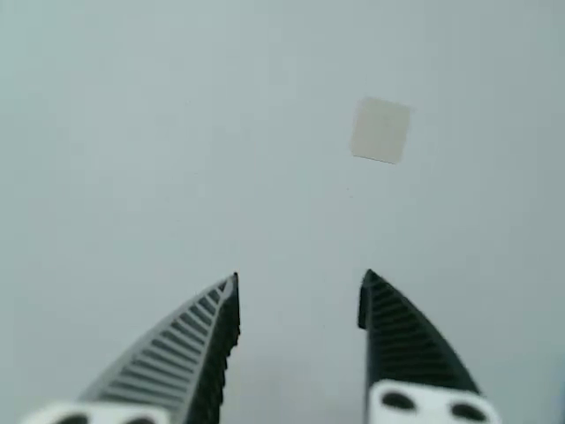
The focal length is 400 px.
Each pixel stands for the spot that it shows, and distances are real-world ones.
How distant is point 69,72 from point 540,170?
1.600 ft

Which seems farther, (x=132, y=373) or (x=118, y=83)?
(x=118, y=83)

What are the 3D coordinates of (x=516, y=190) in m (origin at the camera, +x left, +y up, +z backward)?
(-0.268, 0.029, -0.453)

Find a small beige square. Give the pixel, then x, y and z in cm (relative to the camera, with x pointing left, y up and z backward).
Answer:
(380, 131), at (-10.2, 8.7, -40.7)

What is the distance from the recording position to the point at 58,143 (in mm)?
349

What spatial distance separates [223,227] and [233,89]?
13.2cm

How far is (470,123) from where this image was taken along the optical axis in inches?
16.65

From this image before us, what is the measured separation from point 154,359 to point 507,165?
460 millimetres

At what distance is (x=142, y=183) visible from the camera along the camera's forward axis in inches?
14.57

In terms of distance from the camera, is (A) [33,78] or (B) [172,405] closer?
(B) [172,405]

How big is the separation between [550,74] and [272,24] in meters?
0.30

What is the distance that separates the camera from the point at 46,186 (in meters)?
0.35

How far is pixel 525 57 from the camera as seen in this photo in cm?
40.6

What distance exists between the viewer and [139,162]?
1.200ft

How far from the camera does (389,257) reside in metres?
0.44

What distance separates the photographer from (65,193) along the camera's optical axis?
0.36m

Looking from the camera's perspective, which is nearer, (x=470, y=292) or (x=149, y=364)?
(x=149, y=364)

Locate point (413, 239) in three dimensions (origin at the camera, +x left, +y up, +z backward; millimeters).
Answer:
(-148, -26, -443)
